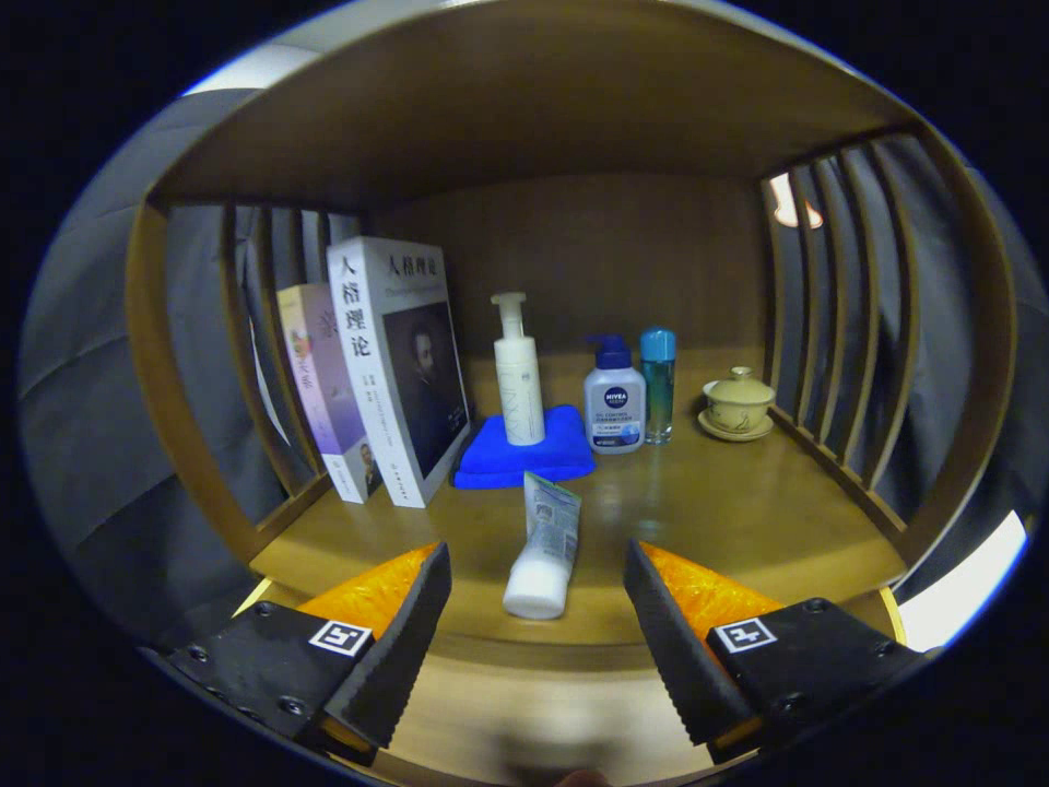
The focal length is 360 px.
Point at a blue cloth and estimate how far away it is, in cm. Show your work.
Position in the image: (493, 466)
Edge pixels: (461, 459), (585, 439)
Span in pixels = √((585 - 461)² + (459 - 439)²) = 126 px
True span ≈ 12.4 cm
Depth = focal length · true span / span in pixels = 360 · 12.4 / 126 = 35.4 cm
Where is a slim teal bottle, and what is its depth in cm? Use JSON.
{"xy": [658, 340], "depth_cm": 33.3}
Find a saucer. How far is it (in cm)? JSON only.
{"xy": [726, 435], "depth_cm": 34.8}
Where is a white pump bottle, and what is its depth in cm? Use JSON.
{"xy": [517, 364], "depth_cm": 35.1}
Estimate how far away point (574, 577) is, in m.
0.213
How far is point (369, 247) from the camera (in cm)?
22.5
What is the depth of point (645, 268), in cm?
39.4
